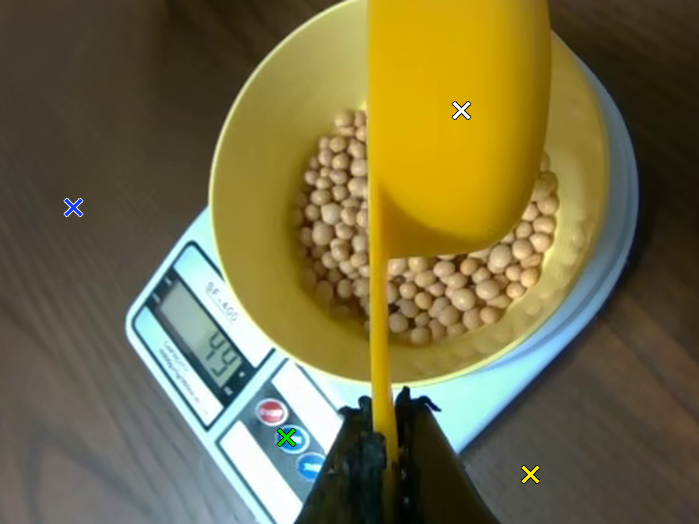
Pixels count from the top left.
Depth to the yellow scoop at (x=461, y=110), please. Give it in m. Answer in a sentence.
I'd say 0.092 meters.
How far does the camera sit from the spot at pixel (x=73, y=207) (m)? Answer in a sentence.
I'd say 0.314 meters.
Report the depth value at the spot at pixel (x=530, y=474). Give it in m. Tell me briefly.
Around 0.206 meters.
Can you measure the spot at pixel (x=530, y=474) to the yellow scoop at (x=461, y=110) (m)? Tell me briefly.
0.165 meters
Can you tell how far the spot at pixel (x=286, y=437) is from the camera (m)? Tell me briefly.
About 0.224 meters from the camera.
